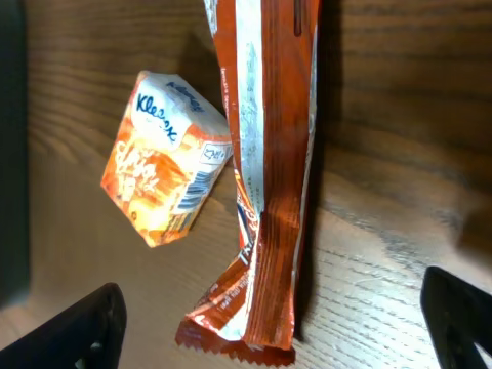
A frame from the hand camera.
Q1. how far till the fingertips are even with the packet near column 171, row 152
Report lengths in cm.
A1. 6.3 centimetres or so.

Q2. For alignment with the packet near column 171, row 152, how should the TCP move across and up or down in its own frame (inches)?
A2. Move 1.6 inches left and 0.9 inches up.

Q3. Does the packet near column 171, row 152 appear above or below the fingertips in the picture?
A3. In the picture, the packet near column 171, row 152 is above the fingertips.

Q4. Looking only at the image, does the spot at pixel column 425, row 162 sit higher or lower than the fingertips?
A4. In the image, the spot at pixel column 425, row 162 appears higher than the fingertips.

